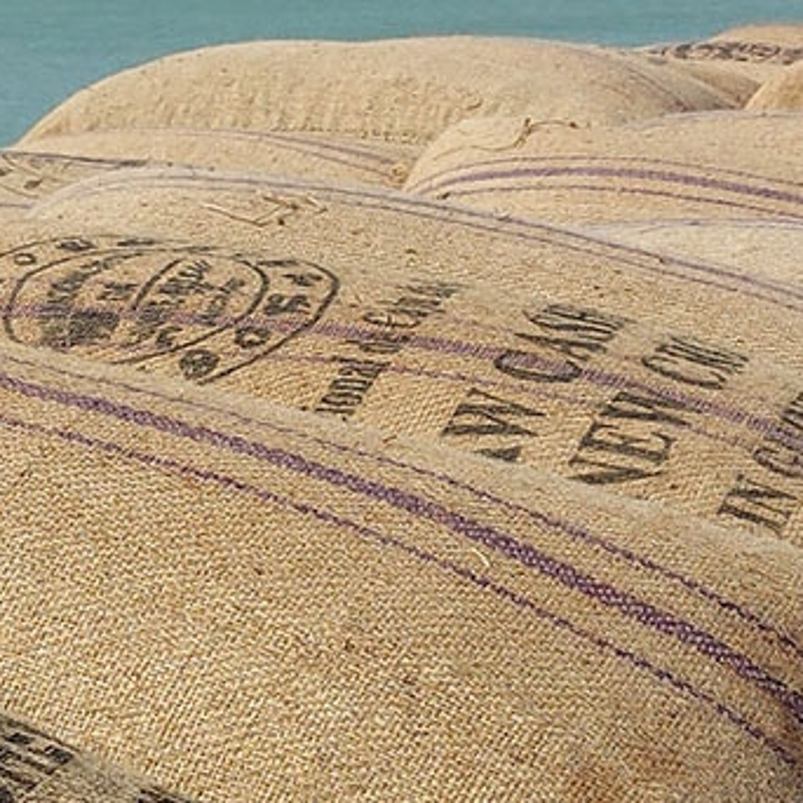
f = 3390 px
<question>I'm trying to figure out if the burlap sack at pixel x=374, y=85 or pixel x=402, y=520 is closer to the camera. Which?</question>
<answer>pixel x=402, y=520</answer>
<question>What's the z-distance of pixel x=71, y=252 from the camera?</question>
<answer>7.1 feet</answer>
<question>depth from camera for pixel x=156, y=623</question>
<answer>5.7 feet</answer>
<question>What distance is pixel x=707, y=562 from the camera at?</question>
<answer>6.0 feet</answer>
